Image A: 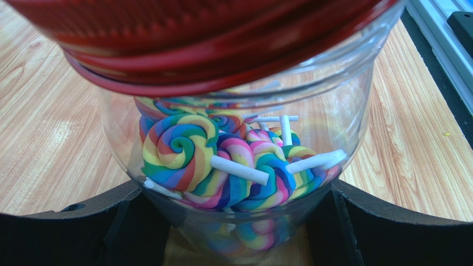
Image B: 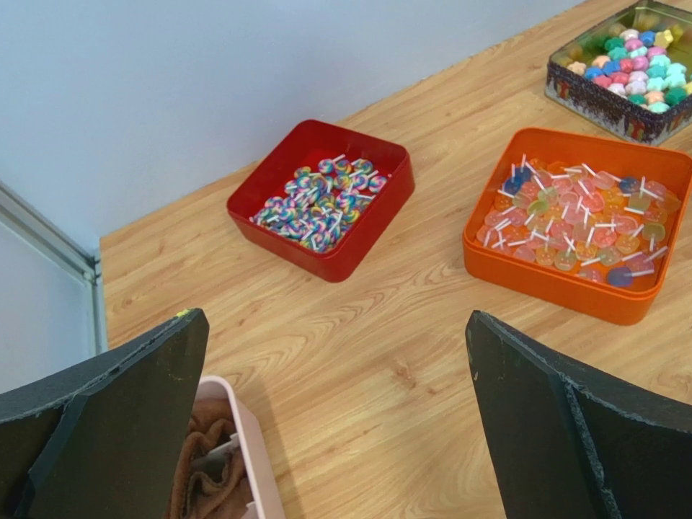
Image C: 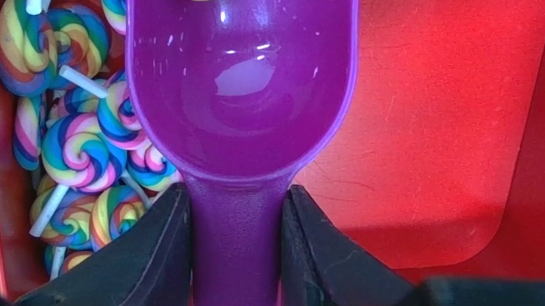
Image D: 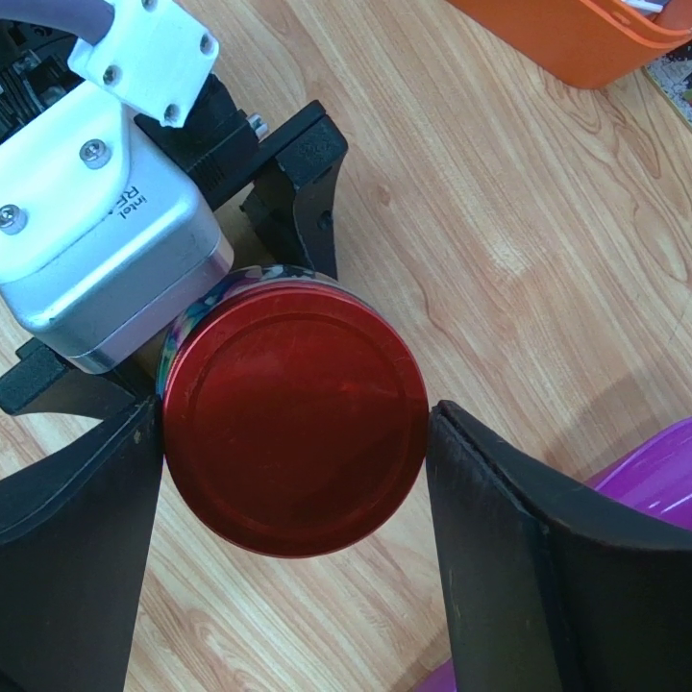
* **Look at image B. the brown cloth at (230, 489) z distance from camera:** 38.6 cm
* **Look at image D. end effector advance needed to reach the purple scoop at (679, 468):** 4.3 cm
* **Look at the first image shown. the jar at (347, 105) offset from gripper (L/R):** Right by 8.4 cm
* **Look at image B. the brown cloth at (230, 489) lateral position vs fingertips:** Left by 8.9 cm
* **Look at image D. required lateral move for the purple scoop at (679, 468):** Right
